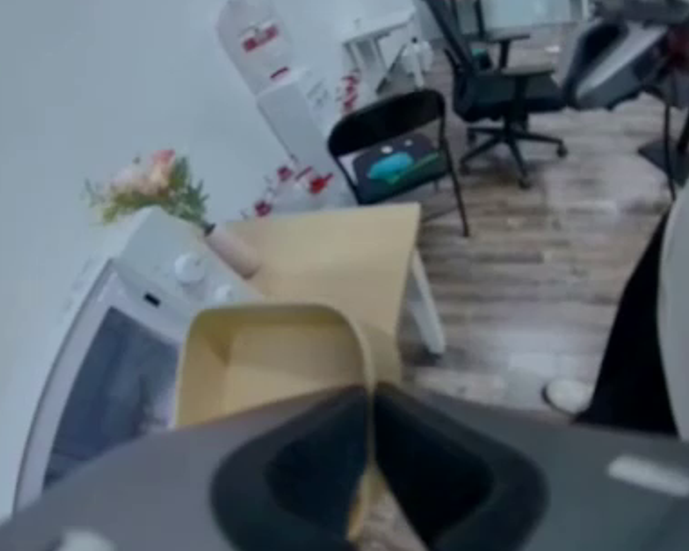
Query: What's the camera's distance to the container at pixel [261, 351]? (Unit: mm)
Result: 186 mm from the camera.
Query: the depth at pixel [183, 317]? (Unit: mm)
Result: Close to 344 mm.
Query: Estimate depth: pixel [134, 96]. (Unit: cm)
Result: Approximately 78.6 cm.
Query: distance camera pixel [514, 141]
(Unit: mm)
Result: Depth: 1217 mm.
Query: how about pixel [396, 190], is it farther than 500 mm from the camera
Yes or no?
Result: yes
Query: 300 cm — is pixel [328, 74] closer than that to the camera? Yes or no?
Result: yes
